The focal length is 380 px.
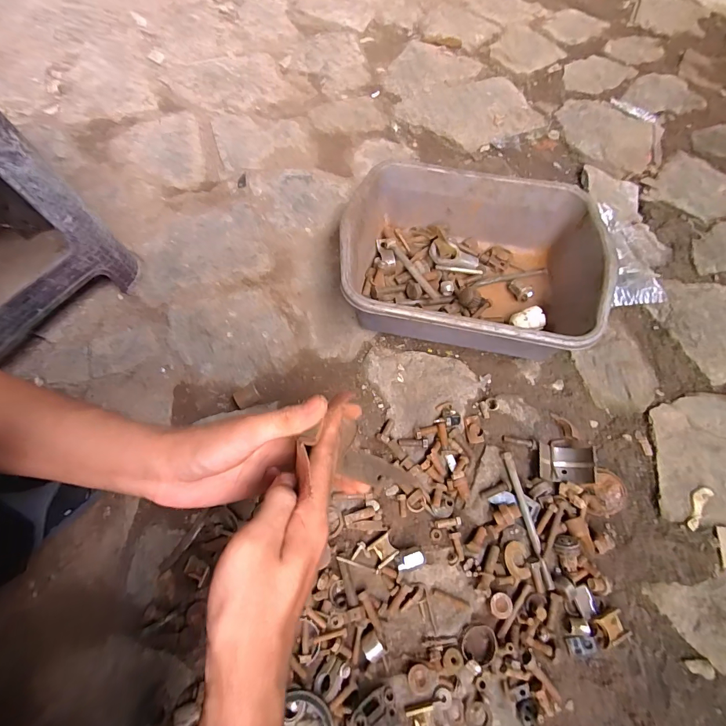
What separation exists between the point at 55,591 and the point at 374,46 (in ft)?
3.815

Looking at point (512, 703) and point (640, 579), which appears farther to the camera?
point (640, 579)

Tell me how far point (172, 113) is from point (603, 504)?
0.989 meters

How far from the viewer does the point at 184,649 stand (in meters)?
0.415

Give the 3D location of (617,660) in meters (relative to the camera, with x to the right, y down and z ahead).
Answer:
(0.280, 0.327, 0.422)

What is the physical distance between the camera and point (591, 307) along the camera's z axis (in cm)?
48.5

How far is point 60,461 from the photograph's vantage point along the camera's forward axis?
257 mm

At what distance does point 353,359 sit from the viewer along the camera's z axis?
56.2 centimetres

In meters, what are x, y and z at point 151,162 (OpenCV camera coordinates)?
(-0.390, -0.371, 0.709)

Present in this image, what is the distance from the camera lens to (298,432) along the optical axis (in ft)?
0.850

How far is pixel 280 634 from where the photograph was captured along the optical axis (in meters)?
0.205

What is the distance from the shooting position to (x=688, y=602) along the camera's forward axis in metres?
0.437

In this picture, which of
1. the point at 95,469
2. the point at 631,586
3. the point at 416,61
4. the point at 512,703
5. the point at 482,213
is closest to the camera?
the point at 95,469

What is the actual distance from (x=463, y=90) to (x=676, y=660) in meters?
0.992

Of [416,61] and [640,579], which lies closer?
[640,579]

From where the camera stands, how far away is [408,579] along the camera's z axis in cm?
44.6

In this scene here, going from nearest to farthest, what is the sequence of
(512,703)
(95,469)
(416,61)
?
(95,469), (512,703), (416,61)

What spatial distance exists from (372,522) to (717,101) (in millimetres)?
1109

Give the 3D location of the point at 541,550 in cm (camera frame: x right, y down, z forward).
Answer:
(20.9, 21.9, 44.8)

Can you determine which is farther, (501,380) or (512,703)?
(501,380)

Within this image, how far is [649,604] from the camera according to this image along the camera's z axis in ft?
1.446

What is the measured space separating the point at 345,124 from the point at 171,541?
792mm

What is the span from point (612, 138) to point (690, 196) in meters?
0.181
